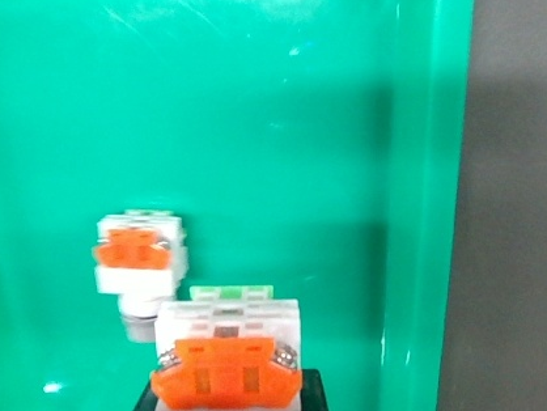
<question>how far is it pixel (220,392) to the green tray at pixel (240,66)
Give it in m.</question>
<answer>roughly 0.159 m</answer>
<question>Could you figure out which of pixel (104,384) and pixel (424,242) is farther away?</question>
<answer>pixel (104,384)</answer>
<question>What's the z-distance of the green tray at pixel (240,66) from the camera, in m?</question>
<answer>roughly 0.237 m</answer>
<question>Ranking pixel (220,392) and pixel (482,89) by distance from the camera, which comes out farther?</question>
<answer>pixel (482,89)</answer>
<question>the depth at pixel (246,33), in m?</question>
<answer>roughly 0.232 m</answer>
